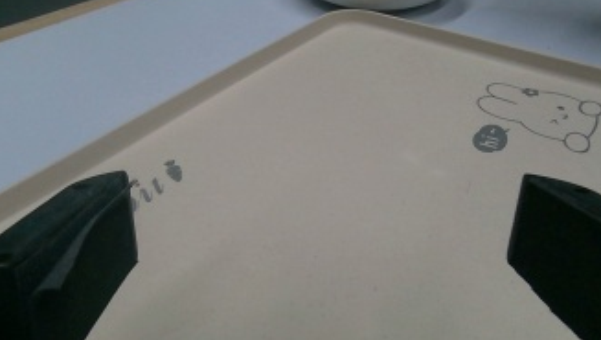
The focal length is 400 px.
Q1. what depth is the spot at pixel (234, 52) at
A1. approximately 35.7 cm

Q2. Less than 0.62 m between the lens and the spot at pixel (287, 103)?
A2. yes

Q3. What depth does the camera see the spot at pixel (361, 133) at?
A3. approximately 26.4 cm

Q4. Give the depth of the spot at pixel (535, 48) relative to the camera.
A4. approximately 37.0 cm

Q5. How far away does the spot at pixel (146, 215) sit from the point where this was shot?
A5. approximately 20.4 cm

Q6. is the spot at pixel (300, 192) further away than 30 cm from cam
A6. no

